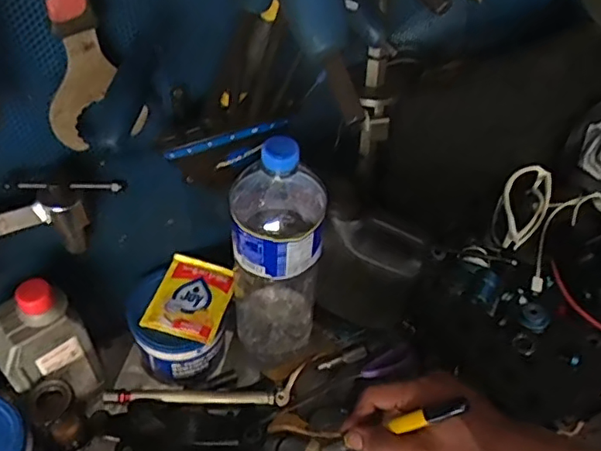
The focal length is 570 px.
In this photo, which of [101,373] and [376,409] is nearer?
[376,409]

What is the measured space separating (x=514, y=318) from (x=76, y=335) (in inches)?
18.77

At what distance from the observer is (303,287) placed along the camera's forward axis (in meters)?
0.69

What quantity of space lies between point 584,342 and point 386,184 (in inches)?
11.29

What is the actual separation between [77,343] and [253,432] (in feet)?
0.65

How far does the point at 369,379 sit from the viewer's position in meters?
0.64

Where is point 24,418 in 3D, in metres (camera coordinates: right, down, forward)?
(-0.258, 0.180, 0.526)

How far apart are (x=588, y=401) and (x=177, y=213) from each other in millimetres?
469

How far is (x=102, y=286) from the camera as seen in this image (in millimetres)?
630

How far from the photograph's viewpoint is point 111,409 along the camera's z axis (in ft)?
1.98

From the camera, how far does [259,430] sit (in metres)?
0.60

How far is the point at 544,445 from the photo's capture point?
428 millimetres

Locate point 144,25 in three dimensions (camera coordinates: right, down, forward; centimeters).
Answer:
(-12.1, -15.4, 44.2)

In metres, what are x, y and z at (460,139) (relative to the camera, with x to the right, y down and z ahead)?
(0.192, -0.104, 0.684)

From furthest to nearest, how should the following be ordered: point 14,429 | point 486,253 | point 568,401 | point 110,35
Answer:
point 486,253 → point 568,401 → point 14,429 → point 110,35

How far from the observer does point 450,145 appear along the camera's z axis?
0.69 meters

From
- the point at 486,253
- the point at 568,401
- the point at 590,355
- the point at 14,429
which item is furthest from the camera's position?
the point at 486,253

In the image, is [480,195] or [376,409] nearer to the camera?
[376,409]

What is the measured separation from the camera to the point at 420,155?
0.69 meters

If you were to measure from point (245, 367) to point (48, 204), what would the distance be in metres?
0.31

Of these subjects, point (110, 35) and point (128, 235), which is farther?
point (128, 235)

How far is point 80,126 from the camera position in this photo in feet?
1.50

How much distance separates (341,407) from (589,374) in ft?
0.92
